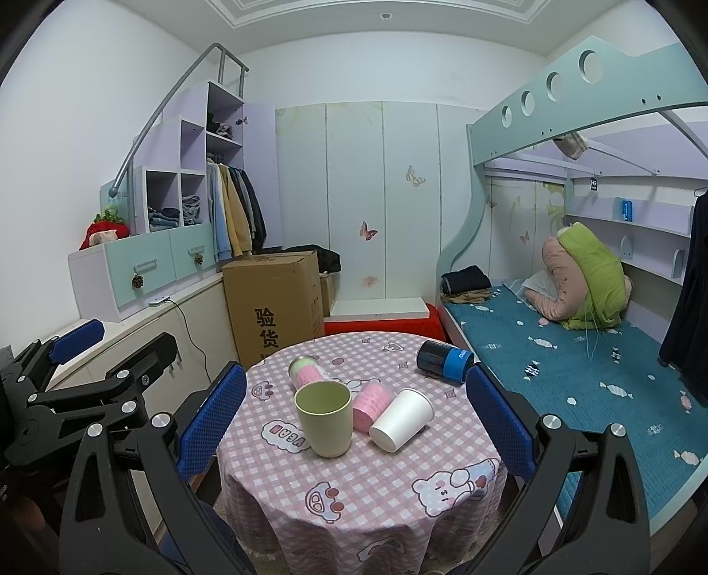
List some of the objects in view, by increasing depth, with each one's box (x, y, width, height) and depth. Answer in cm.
white paper cup: [369, 388, 66, 64], 37.0 cm
white paper cup: [294, 380, 59, 78], 38.7 cm
pink cup: [353, 381, 43, 52], 41.3 cm
blue can: [416, 340, 60, 47], 49.7 cm
black folded clothing: [157, 207, 23, 13], 103.8 cm
pink pillow: [525, 237, 63, 84], 117.9 cm
cardboard box: [222, 252, 102, 117], 129.6 cm
black folded clothing: [441, 265, 50, 30], 169.4 cm
cardboard box: [320, 273, 18, 45], 174.0 cm
black hanging garment: [239, 170, 28, 82], 175.6 cm

